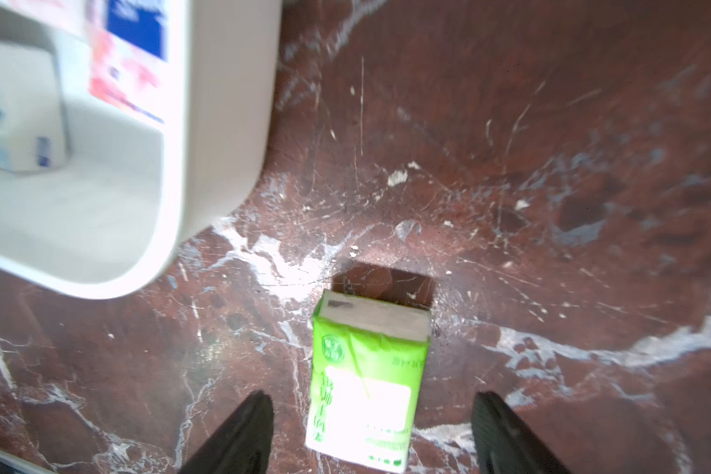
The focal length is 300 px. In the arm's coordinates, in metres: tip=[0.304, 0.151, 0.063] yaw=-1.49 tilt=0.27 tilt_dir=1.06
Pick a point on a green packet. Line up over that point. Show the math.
Green packet: at (371, 336)
Spot straight below the gripper: (390, 336)
Error right in the image ≈ -0.008 m
Error up in the image ≈ 0.000 m
Image right, in the arm's axes = (cos(yaw), sin(yaw)) = (cos(-1.49), sin(-1.49)) = (0.081, -0.997)
Image up, in the arm's axes = (-sin(yaw), cos(yaw)) = (0.997, 0.081)
Move = error right * image right + error up * image up = -0.008 * (0.081, -0.997) + 0.000 * (0.997, 0.081) = (-0.001, 0.008) m
Goal = tip + move = (0.304, 0.151) + (-0.001, 0.008) = (0.303, 0.159) m
Distance to move = sqrt((-0.001)^2 + 0.008^2) = 0.008 m
Lined up before the move (within 0.02 m)? 0.008 < 0.02, so yes
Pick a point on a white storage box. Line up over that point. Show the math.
White storage box: at (84, 227)
Spot straight below the gripper: (390, 336)
Error right in the image ≈ -0.125 m
Error up in the image ≈ 0.040 m
Image right, in the arm's axes = (cos(yaw), sin(yaw)) = (cos(-1.49), sin(-1.49)) = (0.081, -0.997)
Image up, in the arm's axes = (-sin(yaw), cos(yaw)) = (0.997, 0.081)
Move = error right * image right + error up * image up = -0.125 * (0.081, -0.997) + 0.040 * (0.997, 0.081) = (0.030, 0.128) m
Goal = tip + move = (0.304, 0.151) + (0.030, 0.128) = (0.334, 0.279) m
Distance to move = sqrt(0.030^2 + 0.128^2) = 0.131 m
Lined up before the move (within 0.02 m)? 0.131 >= 0.02, so no
